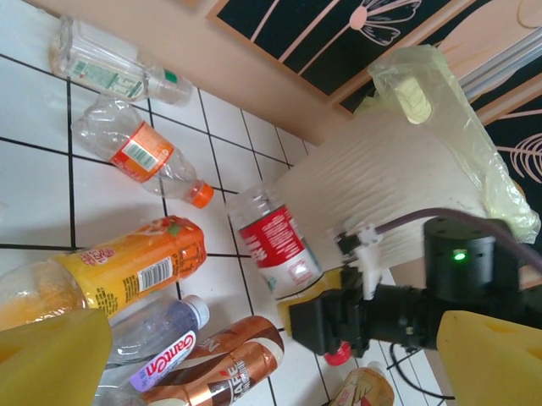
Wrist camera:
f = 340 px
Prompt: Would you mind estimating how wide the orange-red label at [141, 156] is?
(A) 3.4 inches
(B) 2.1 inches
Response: (B) 2.1 inches

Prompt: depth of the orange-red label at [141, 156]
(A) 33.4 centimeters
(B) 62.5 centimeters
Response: (A) 33.4 centimeters

